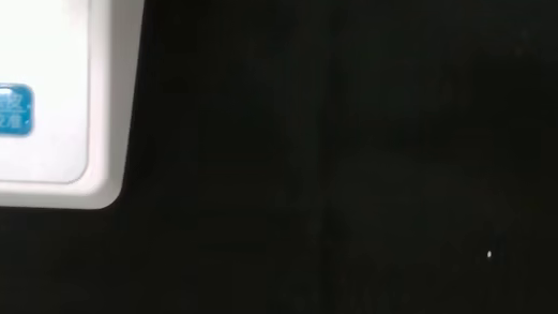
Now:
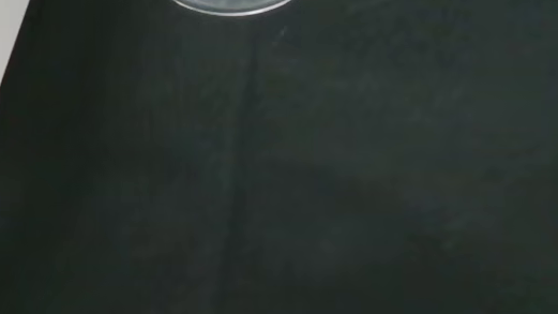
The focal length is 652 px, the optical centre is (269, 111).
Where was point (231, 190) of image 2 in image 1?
[329, 17]
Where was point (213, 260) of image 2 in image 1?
[319, 74]
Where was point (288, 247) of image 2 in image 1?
[379, 62]
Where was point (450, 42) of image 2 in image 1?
out of view
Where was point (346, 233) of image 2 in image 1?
[427, 49]
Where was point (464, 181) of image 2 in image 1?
[528, 2]
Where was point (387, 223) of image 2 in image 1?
[461, 40]
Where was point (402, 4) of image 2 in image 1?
out of view
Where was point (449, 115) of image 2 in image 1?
out of view
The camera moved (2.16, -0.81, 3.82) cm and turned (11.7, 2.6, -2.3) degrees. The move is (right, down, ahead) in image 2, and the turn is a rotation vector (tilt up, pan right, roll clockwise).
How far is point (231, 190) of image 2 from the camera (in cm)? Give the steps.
In image 1: (329, 17)
Lens distortion: small
Without the rotation = (329, 17) rotated by (-11.7, -2.6, 2.3) degrees = (300, 153)
Shift in x = 300 − 231 = 69 px
Pixels from centre = 300 − 269 = 31 px
Depth = (focal length × move right − pixels from centre × move ahead) ÷ shift = (652 × 2.16 − 31 × 3.82) ÷ 69 = (1408.32 − 118.42) ÷ 69 = 1289.9 ÷ 69 = 18.7 cm
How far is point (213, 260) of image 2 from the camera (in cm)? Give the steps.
In image 1: (319, 74)
Lens distortion: small
Without the rotation = (319, 74) rotated by (-11.7, -2.6, 2.3) degrees = (288, 209)
Shift in x = 288 − 213 = 75 px
Pixels from centre = 288 − 269 = 19 px
Depth = (focal length × move right − pixels from centre × move ahead) ÷ shift = (652 × 2.16 − 19 × 3.82) ÷ 75 = (1408.32 − 72.58) ÷ 75 = 1335.74 ÷ 75 = 17.8 cm
